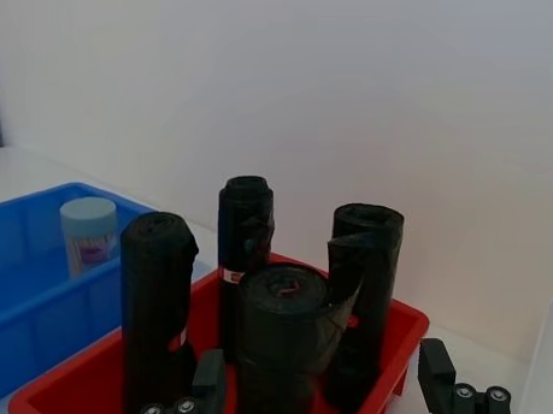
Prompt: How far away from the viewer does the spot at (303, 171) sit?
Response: The camera is 20.2 in from the spot at (303, 171).

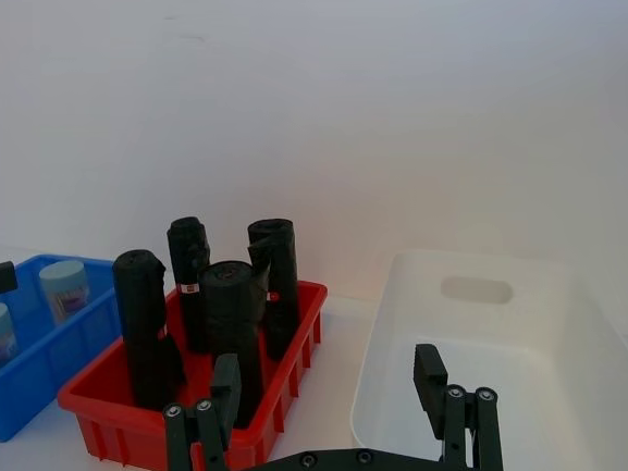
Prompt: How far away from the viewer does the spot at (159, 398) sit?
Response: The camera is 16.3 in from the spot at (159, 398).

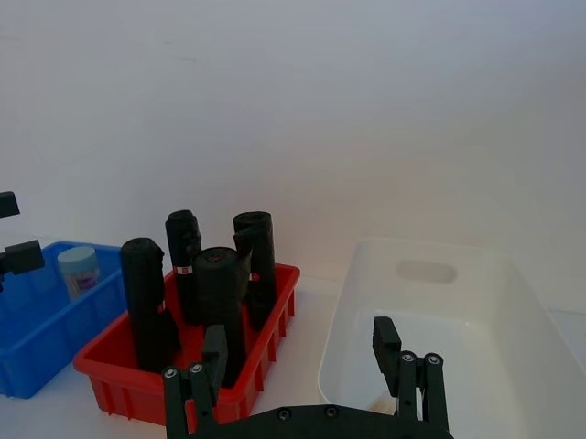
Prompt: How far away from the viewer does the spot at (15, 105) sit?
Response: The camera is 26.1 in from the spot at (15, 105).

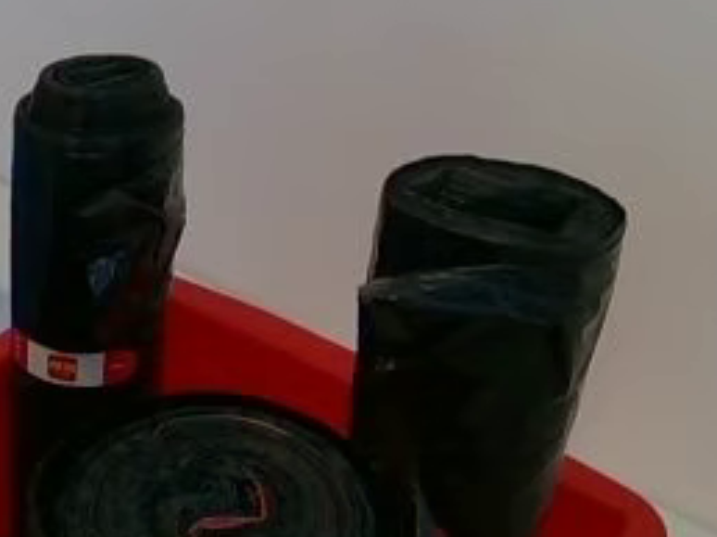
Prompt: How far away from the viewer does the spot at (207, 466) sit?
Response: The camera is 6.1 in from the spot at (207, 466).

